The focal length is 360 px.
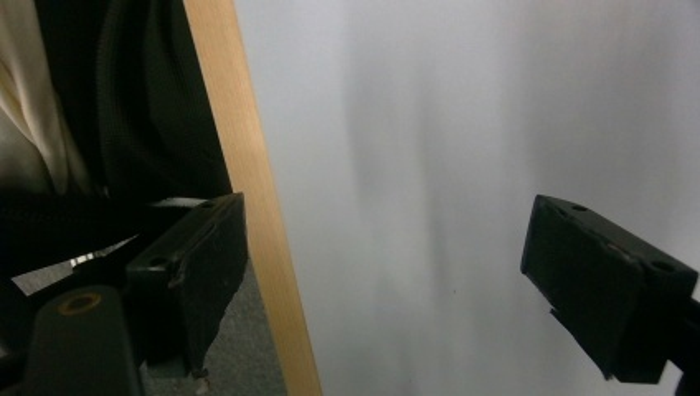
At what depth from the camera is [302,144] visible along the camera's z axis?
16.9cm

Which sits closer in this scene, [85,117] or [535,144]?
[535,144]

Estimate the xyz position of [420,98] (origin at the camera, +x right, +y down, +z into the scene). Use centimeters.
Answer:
(3.0, -4.3, 15.3)

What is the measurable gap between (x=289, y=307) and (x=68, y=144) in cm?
18.2

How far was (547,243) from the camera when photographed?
0.088 metres

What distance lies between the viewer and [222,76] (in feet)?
0.594

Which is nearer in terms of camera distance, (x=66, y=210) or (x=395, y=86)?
(x=395, y=86)

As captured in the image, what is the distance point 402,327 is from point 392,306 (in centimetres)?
1.3

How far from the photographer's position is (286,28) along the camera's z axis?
156 mm

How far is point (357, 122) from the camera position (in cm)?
16.1

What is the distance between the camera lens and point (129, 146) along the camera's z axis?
0.234 meters

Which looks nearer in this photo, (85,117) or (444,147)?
(444,147)

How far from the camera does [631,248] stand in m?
0.068

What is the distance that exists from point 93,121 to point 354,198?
0.601 feet

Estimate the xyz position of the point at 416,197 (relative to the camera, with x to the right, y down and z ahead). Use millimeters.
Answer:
(31, 0, 165)

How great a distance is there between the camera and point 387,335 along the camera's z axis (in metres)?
0.188

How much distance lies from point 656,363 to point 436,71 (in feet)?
0.392

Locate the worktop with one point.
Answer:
(248, 215)
